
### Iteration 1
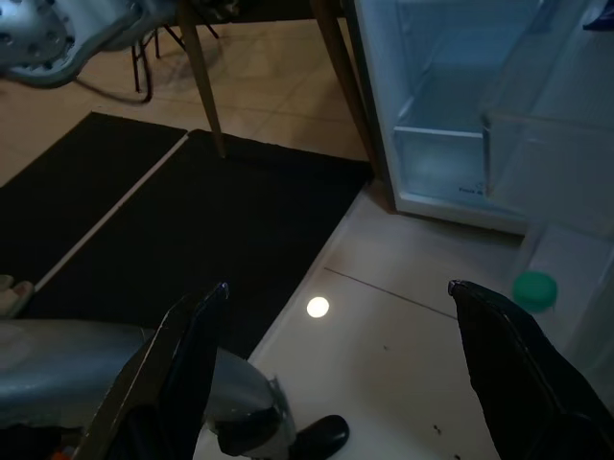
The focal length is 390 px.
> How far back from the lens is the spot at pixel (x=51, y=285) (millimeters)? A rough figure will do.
1108 millimetres.
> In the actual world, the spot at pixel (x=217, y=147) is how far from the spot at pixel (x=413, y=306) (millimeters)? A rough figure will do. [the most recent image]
876 millimetres.

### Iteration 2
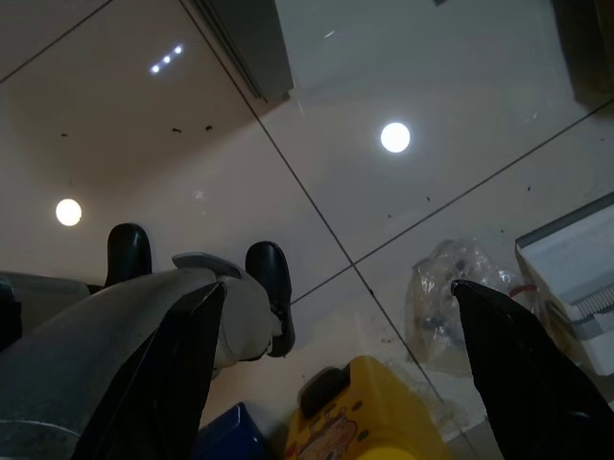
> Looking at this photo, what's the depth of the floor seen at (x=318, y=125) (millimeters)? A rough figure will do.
627 millimetres.
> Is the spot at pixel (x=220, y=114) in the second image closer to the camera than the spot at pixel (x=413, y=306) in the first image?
Yep.
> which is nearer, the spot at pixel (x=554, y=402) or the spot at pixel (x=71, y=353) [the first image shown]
The spot at pixel (x=554, y=402).
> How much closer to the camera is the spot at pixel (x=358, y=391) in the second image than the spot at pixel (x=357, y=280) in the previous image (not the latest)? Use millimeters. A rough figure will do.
292 millimetres.
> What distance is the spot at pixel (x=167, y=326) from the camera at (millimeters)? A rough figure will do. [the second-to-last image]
84 millimetres.
